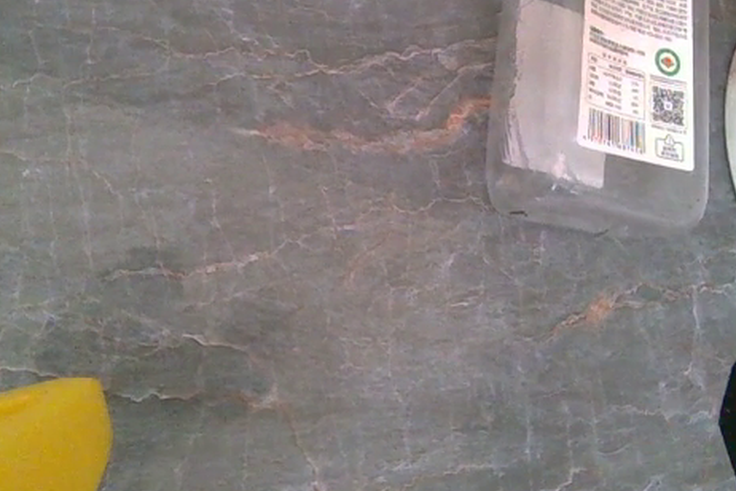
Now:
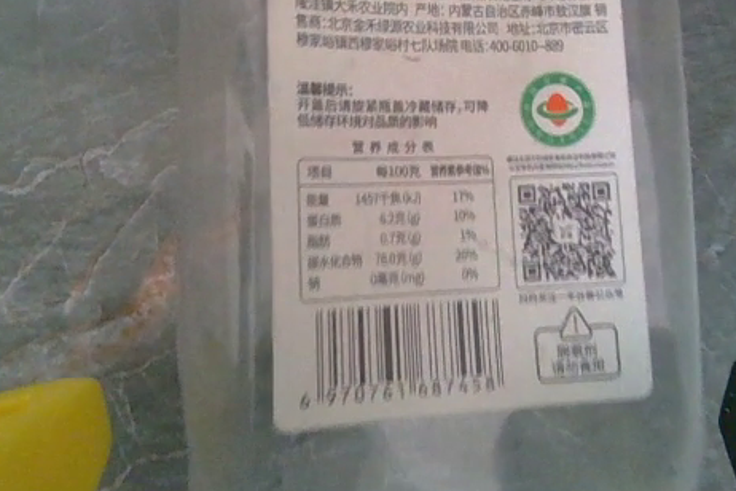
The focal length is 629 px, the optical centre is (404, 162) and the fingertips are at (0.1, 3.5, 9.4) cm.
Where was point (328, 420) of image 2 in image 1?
[590, 145]
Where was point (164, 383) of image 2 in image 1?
[454, 165]
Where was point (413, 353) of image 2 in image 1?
[617, 133]
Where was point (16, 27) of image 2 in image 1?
out of view
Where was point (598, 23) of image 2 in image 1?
[684, 35]
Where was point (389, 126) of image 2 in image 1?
[614, 51]
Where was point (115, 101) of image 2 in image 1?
[448, 29]
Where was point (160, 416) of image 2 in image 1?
[450, 180]
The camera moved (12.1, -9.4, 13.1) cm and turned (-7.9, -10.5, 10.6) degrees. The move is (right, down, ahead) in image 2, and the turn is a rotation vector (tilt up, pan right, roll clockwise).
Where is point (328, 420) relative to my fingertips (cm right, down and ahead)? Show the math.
Match in image 1: (590, 145)
Lens distortion: small
Without the rotation = (590, 145) rotated by (7.9, 10.5, -10.6) degrees = (713, 4)
Disparity in y = 4 - 420 = -416 px
Pixels from centre = 4 - 162 = -158 px
Depth = (focal length * move down - pixels from centre * move ahead) / disparity = (629 * (-9.4) - (-158) * 13.1) / (-416) = (-5912.6 - (-2069.8)) / (-416) = -3842.8 / (-416) = 9.2 cm
Right of the camera = (x - centre x) * depth / focal length = (328 - 404) * 9.2 / 629 = -1.1 cm
Down from the camera = (y - centre y) * depth / focal length = (420 - 162) * 9.2 / 629 = 3.8 cm
From the fingertips = (right, down, depth) - fingertips = (-1.1, 3.8, 9.2) - (0.1, 3.5, 9.4) = (-1.2, 0.3, -0.2) cm
Is that point where the fingertips would close? yes
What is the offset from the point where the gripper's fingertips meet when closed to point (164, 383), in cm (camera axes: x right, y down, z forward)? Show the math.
Match in image 1: (454, 165)
Lens distortion: small
Without the rotation = (454, 165) rotated by (7.9, 10.5, -10.6) degrees = (565, 56)
Disparity in x = 565 - 164 = 401 px
Pixels from centre = 565 - 404 = 161 px
Depth = (focal length * move right - pixels from centre * move ahead) / disparity = (629 * 12.1 - 161 * 13.1) / 401 = (7610.9 - 2109.1) / 401 = 5501.8 / 401 = 13.7 cm
Right of the camera = (x - centre x) * depth / focal length = (164 - 404) * 13.7 / 629 = -5.2 cm
Down from the camera = (y - centre y) * depth / focal length = (383 - 162) * 13.7 / 629 = 4.8 cm
From the fingertips = (right, down, depth) - fingertips = (-5.2, 4.8, 13.7) - (0.1, 3.5, 9.4) = (-5.3, 1.3, 4.3) cm
Is that point where the fingertips would close? no
